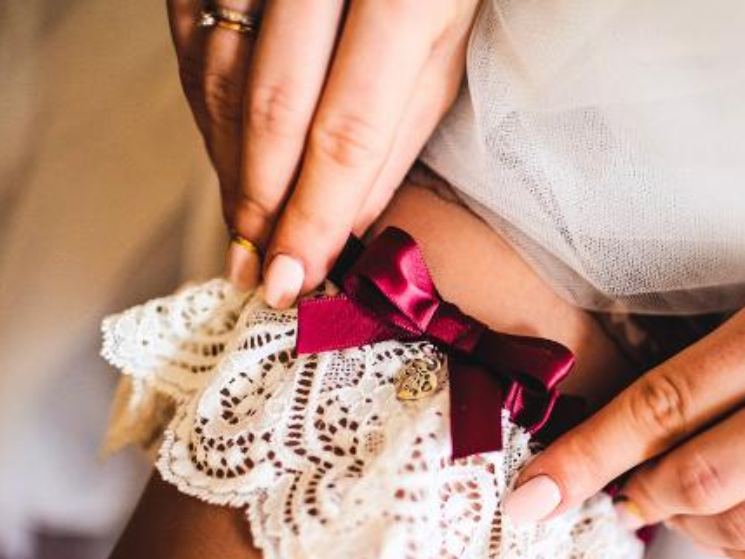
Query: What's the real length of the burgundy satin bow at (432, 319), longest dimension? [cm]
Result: 6.7 cm
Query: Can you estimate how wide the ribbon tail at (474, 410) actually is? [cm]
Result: 1.3 cm
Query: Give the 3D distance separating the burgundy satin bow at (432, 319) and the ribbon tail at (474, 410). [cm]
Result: 2.8 cm
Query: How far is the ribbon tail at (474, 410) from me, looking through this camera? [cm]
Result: 23.5 cm
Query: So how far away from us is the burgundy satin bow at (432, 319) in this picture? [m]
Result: 0.246 m
